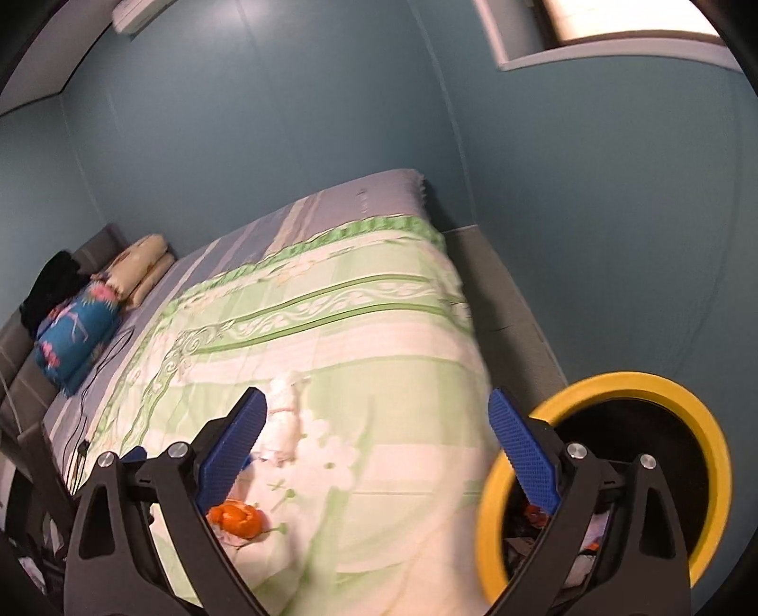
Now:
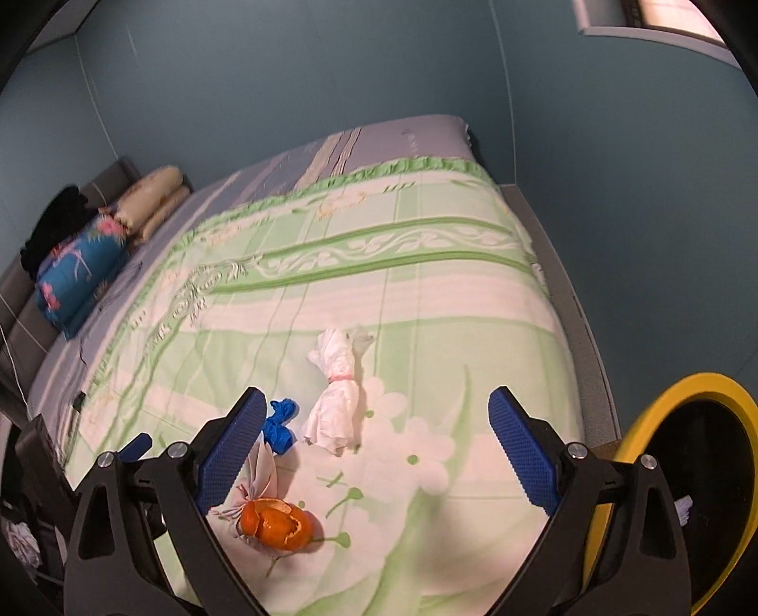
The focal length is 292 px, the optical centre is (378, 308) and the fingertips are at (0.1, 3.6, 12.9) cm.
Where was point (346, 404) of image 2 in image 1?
[284, 428]
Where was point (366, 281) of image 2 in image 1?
[307, 336]
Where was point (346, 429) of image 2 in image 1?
[283, 445]
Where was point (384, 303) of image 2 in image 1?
[317, 353]
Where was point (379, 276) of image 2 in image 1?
[316, 332]
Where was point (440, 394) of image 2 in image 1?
[353, 417]
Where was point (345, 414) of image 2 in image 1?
[282, 435]
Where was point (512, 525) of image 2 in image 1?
[405, 515]
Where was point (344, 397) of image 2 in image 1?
[282, 423]
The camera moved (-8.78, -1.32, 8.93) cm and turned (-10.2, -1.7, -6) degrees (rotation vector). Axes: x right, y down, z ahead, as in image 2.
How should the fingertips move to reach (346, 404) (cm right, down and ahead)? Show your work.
Same point in image 1: (284, 428)
Lens distortion: too large to triangulate
Estimated depth: about 25.4 cm
Right of the camera: about -2.9 cm
Down from the camera: about 8.7 cm
Offset = (right, down, depth) - fingertips = (-2.9, 8.7, 25.4) - (0.1, 3.6, 12.9) = (-3.0, 5.1, 12.5) cm
Between the fingers? no
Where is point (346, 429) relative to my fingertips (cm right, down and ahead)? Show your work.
Same point in image 1: (283, 445)
Lens distortion: too large to triangulate
Estimated depth: about 23.9 cm
Right of the camera: about -2.8 cm
Down from the camera: about 10.6 cm
Offset = (right, down, depth) - fingertips = (-2.8, 10.6, 23.9) - (0.1, 3.6, 12.9) = (-2.9, 7.0, 11.0) cm
Between the fingers? no
